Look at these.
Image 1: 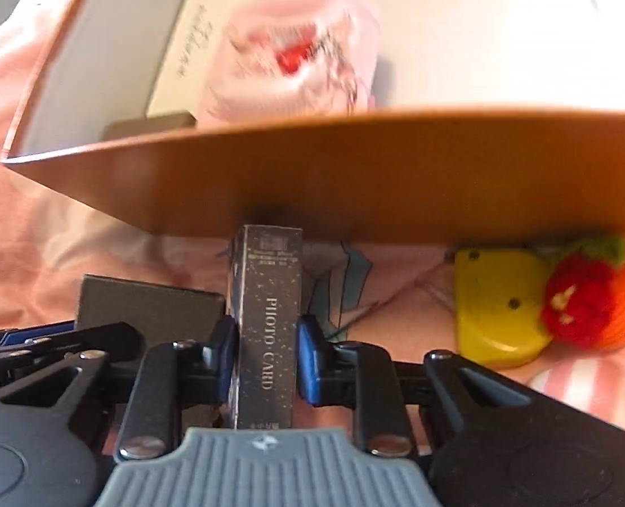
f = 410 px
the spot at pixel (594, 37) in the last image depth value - 18.5cm
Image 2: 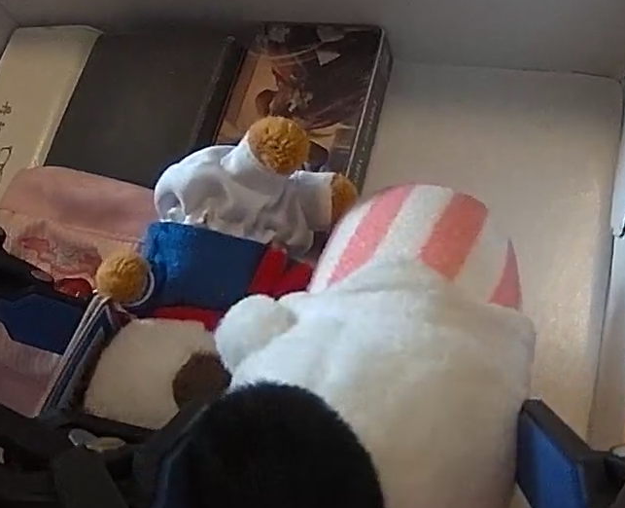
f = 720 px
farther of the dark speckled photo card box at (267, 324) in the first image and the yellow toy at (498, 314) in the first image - The yellow toy
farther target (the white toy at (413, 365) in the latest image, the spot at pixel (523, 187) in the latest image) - The spot at pixel (523, 187) in the latest image
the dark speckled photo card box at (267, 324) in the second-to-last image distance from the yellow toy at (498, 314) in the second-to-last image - 10.0cm
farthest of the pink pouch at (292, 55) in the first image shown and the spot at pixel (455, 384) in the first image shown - The pink pouch at (292, 55) in the first image shown
